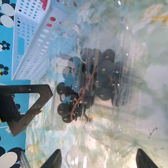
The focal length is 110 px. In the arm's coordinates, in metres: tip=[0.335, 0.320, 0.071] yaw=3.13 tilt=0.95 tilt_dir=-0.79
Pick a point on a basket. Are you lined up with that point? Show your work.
Basket: at (30, 52)
Going straight down, the gripper lands at: (130, 141)
Error right in the picture ≈ -0.180 m
Error up in the picture ≈ 0.148 m
Picture right, in the arm's axes = (cos(yaw), sin(yaw)) = (cos(3.13), sin(3.13)) = (-1.000, 0.012)
Picture up, in the arm's axes = (-sin(yaw), cos(yaw)) = (-0.012, -1.000)
Move = error right · picture right + error up · picture up = -0.180 · (-1.000, 0.012) + 0.148 · (-0.012, -1.000) = (0.178, -0.150) m
Target = tip + move = (0.335, 0.320) + (0.178, -0.150) = (0.513, 0.170) m
Distance to move = √(0.178² + (-0.150)²) = 0.233 m
Lined up (within 0.02 m)? 0.233 ≥ 0.02, so no
